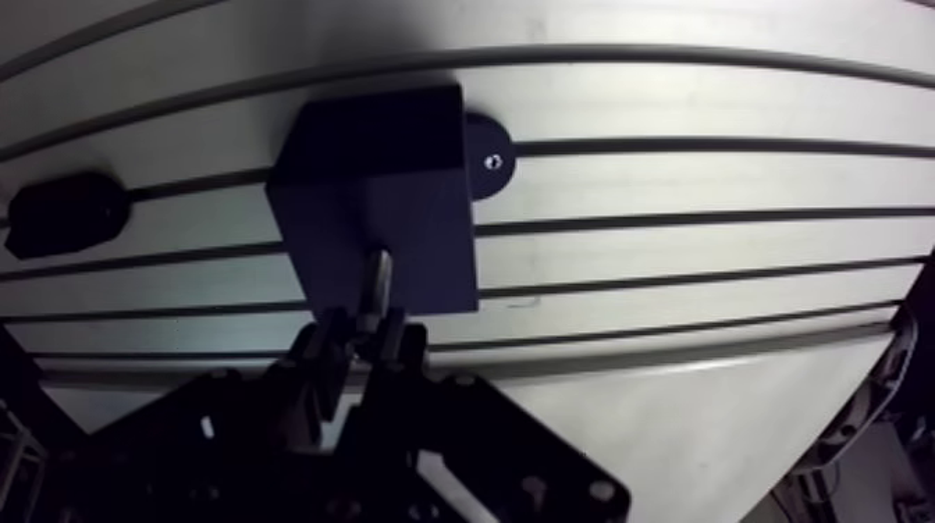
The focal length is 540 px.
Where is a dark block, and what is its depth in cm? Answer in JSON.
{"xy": [368, 189], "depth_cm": 18.7}
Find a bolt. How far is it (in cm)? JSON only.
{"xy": [494, 160], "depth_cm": 24.8}
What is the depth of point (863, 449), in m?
2.29
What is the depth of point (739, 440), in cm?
46.1
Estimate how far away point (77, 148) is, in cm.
24.1
